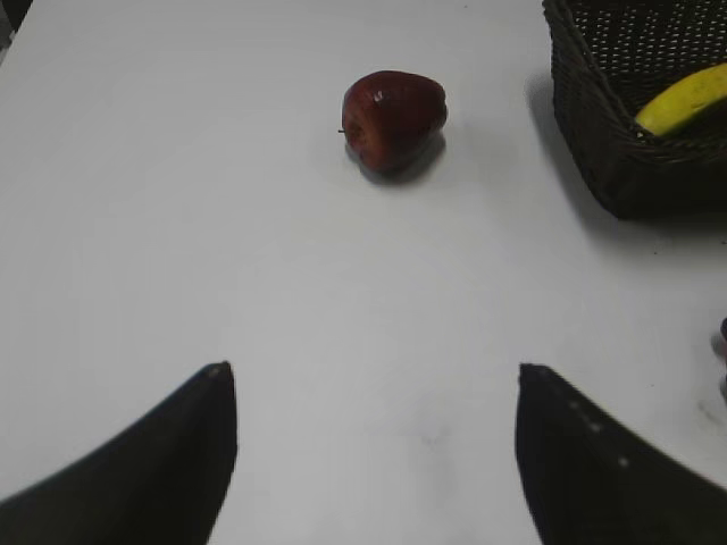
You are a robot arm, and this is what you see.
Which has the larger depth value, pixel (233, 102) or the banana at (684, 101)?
Pixel (233, 102).
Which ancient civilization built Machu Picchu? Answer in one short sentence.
The Inca built Machu Picchu.
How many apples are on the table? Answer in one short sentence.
There is one apple on the table.
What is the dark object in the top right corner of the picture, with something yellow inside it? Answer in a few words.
A dark basket
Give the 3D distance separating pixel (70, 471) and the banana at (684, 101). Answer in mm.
474 mm.
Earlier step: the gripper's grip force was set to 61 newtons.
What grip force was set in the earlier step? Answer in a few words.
61 newtons
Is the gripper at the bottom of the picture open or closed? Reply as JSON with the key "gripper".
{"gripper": "open"}
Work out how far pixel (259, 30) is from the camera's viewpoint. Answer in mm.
563 mm.
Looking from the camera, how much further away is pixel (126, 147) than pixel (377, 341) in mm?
99 mm.
